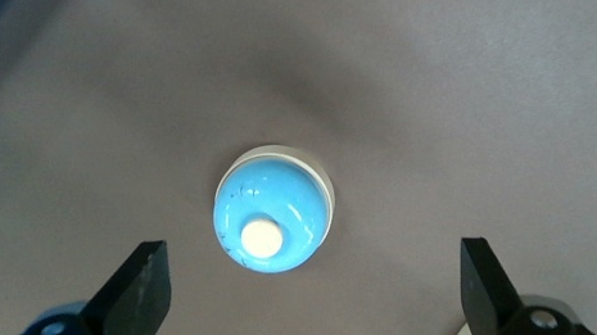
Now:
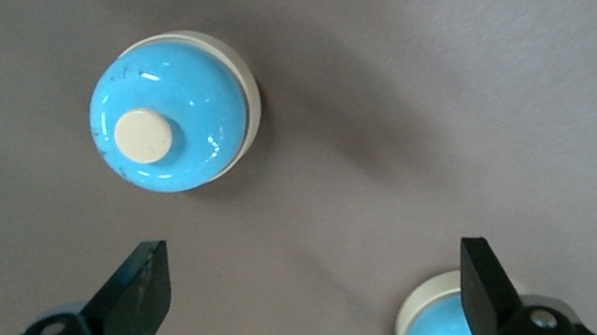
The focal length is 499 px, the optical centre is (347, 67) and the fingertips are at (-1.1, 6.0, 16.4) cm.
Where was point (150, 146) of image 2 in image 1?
[269, 246]
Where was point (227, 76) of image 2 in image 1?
[308, 177]
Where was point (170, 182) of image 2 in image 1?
[285, 265]
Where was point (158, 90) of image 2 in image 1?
[264, 201]
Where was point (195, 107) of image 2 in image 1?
[292, 209]
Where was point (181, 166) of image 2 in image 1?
[291, 253]
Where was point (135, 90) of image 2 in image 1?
[249, 203]
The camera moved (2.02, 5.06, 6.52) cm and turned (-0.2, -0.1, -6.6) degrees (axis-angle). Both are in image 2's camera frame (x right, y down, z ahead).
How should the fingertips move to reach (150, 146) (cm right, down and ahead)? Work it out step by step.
Same point in image 1: (269, 246)
Lens distortion: small
Without the rotation = (269, 246) rotated by (0.2, 0.1, 6.6) degrees = (250, 234)
Shift in x = 250 - 150 = 100 px
Pixels from centre = 250 - 347 = -97 px
Depth = (focal length * move right - pixels from centre * move ahead) / shift = (499 * 2.02 - (-97) * 6.52) / 100 = (1007.98 - (-632.44)) / 100 = 1640.42 / 100 = 16.4 cm
Right of the camera = (x - centre x) * depth / focal length = (150 - 347) * 16.4 / 499 = -6.5 cm
Down from the camera = (y - centre y) * depth / focal length = (146 - 67) * 16.4 / 499 = 2.6 cm
From the fingertips = (right, down, depth) - fingertips = (-6.5, 2.6, 16.4) - (-1.1, 6.0, 16.4) = (-5.4, -3.4, 0.0) cm
Would closing now pinch that exact spot? no
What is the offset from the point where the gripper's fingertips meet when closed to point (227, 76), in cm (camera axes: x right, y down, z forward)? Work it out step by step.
Same point in image 1: (308, 177)
Lens distortion: small
Without the rotation = (308, 177) rotated by (0.2, 0.1, 6.6) degrees = (297, 170)
Shift in y = 170 - 76 = 94 px
Pixels from centre = 170 - 67 = 103 px
Depth = (focal length * move down - pixels from centre * move ahead) / shift = (499 * 5.06 - 103 * 6.52) / 94 = (2524.94 - 671.56) / 94 = 1853.38 / 94 = 19.7 cm
Right of the camera = (x - centre x) * depth / focal length = (227 - 347) * 19.7 / 499 = -4.7 cm
Down from the camera = (y - centre y) * depth / focal length = (76 - 67) * 19.7 / 499 = 0.4 cm
From the fingertips = (right, down, depth) - fingertips = (-4.7, 0.4, 19.7) - (-1.1, 6.0, 16.4) = (-3.6, -5.6, 3.3) cm
Would closing now pinch that exact spot? no
